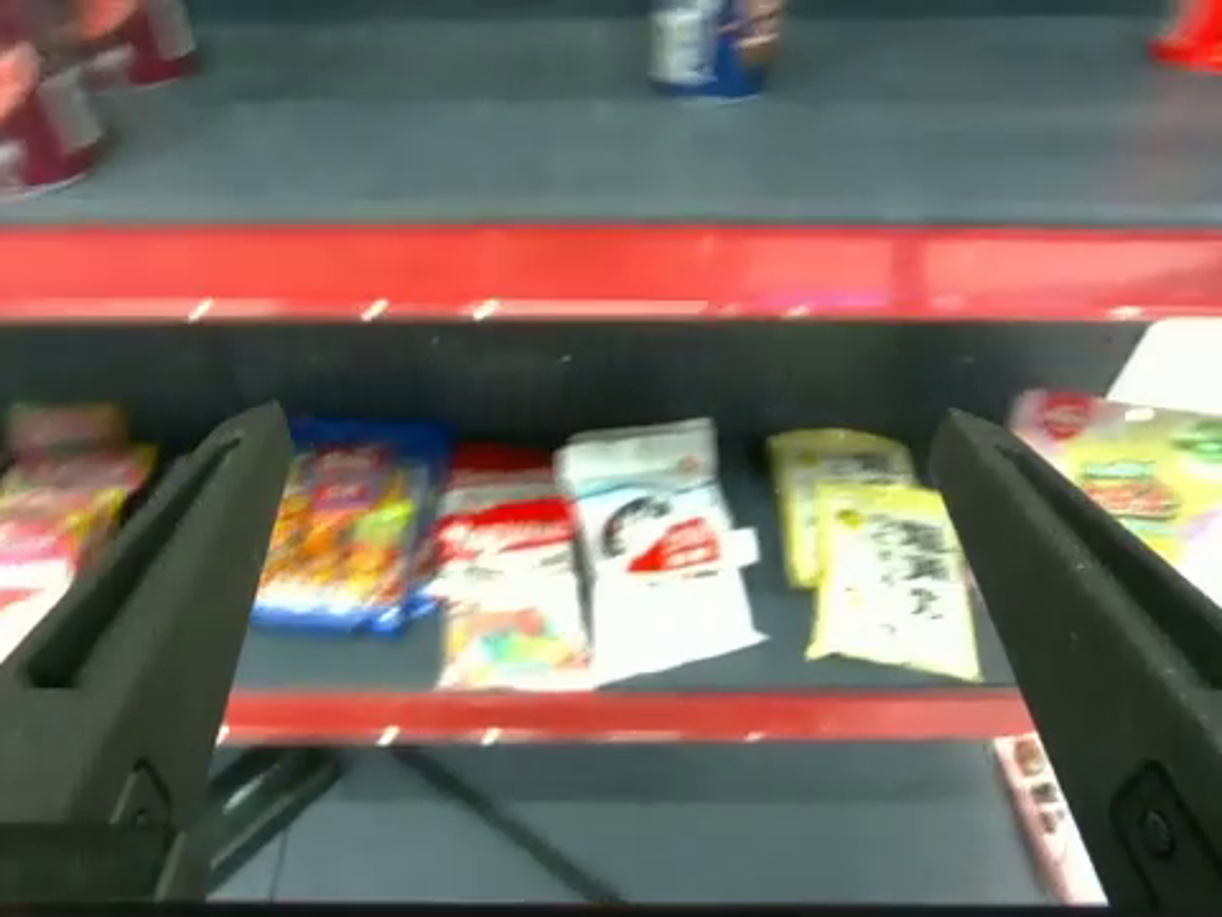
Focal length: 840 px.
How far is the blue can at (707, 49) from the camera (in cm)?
47.5
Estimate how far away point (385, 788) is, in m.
1.02
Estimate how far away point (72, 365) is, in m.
0.83
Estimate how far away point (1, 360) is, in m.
0.83
